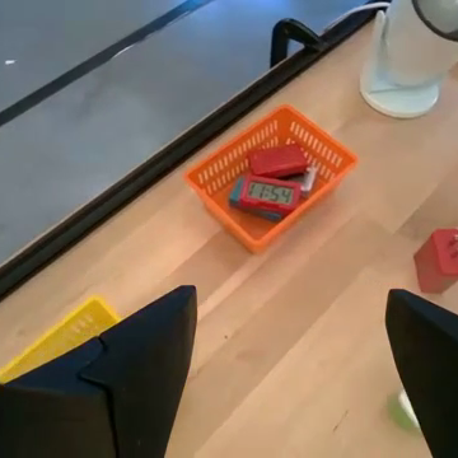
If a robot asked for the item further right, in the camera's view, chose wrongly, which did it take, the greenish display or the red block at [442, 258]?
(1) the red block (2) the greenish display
2

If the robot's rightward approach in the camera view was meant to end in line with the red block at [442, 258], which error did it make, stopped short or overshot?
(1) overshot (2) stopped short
2

